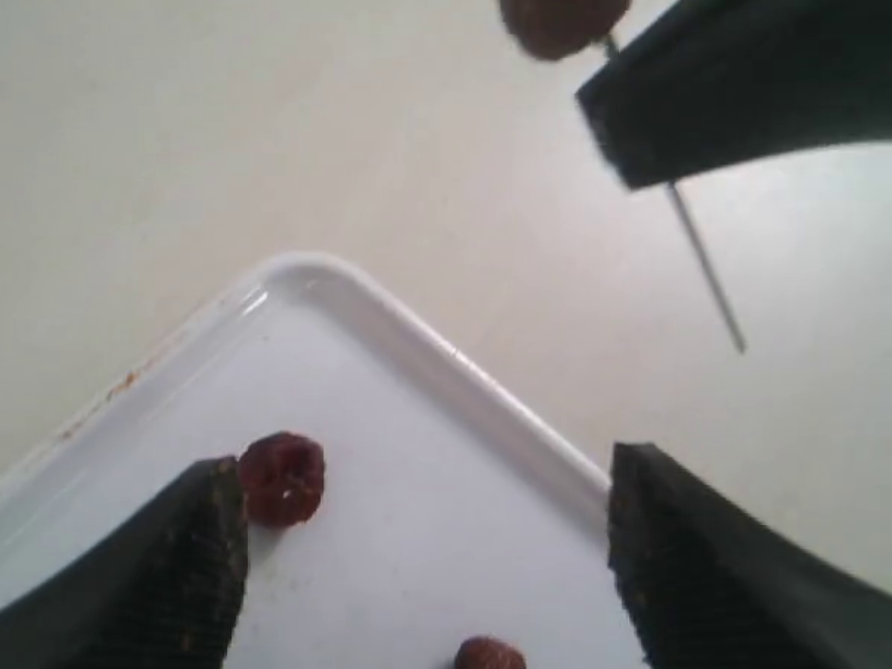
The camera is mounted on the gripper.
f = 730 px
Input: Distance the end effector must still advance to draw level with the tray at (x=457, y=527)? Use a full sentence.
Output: Along the gripper's pointing direction, the tray at (x=457, y=527) lies ahead of the fingertips by 4.2 inches.
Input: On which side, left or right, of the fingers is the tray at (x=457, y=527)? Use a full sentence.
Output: The lateral correction needed for the tray at (x=457, y=527) is to the right.
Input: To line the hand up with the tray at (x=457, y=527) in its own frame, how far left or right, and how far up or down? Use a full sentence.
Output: To line the gripper up with the tray at (x=457, y=527) in its own frame, it should move 0.5 inches right and 3.4 inches down.
